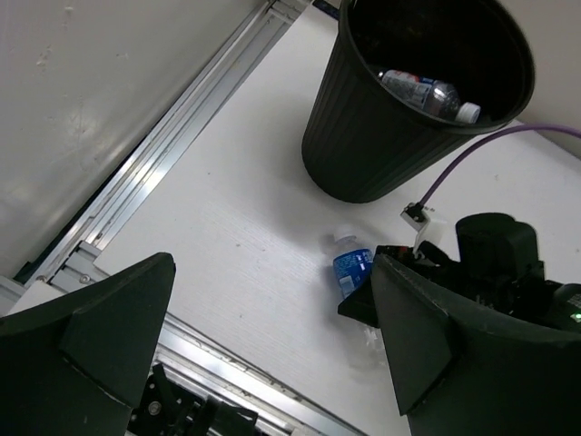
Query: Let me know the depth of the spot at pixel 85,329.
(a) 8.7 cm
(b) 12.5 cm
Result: (a) 8.7 cm
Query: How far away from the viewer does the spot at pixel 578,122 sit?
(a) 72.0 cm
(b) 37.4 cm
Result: (a) 72.0 cm
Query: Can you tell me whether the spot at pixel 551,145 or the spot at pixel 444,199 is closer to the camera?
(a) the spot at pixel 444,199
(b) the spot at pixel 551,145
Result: (a) the spot at pixel 444,199
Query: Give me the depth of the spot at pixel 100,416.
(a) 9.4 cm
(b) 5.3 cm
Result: (a) 9.4 cm
